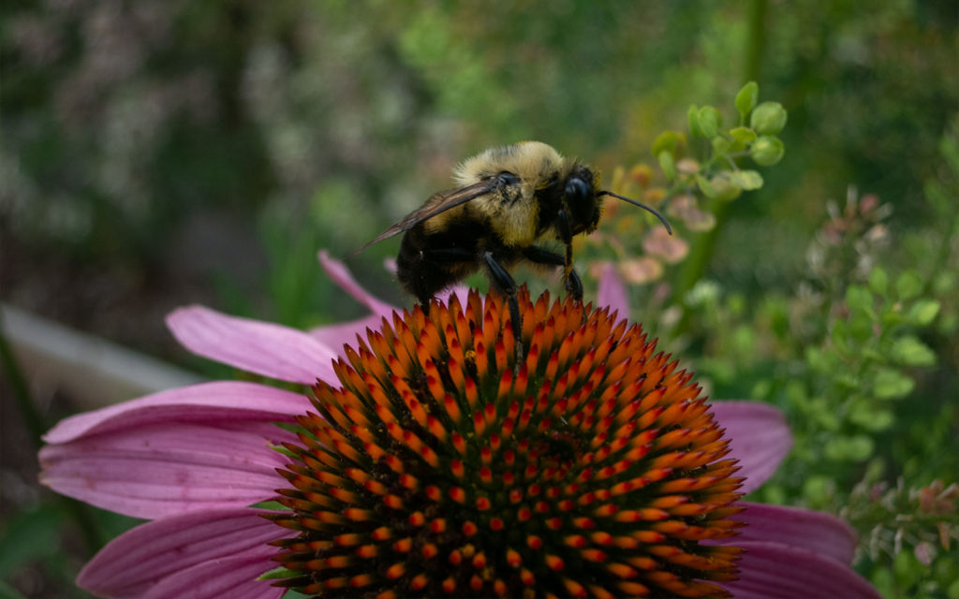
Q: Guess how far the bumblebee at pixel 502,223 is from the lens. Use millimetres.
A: 91 mm or so.
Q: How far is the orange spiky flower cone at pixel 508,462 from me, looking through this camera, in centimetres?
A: It's roughly 8.0 cm from the lens.
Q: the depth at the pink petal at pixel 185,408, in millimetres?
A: Around 88 mm.
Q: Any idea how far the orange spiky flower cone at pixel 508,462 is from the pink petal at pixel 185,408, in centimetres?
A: 2.4 cm or so.
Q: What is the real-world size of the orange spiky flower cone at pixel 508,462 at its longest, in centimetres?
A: around 3.0 cm
